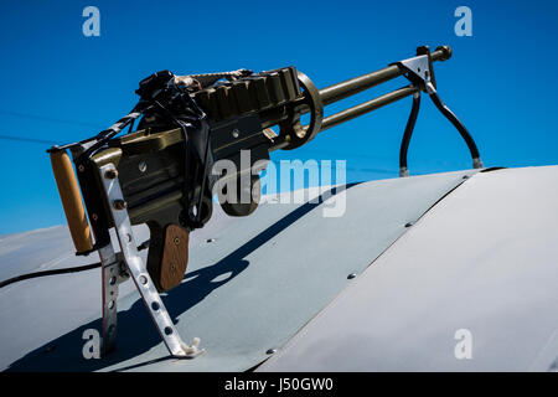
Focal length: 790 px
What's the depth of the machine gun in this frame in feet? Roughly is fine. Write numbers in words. Five feet.
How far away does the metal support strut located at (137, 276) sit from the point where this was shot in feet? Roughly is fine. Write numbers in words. Four feet.
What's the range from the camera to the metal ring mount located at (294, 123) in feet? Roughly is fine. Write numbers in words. Six feet.
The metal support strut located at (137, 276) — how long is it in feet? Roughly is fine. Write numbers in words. One foot.
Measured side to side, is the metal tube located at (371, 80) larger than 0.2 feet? No.
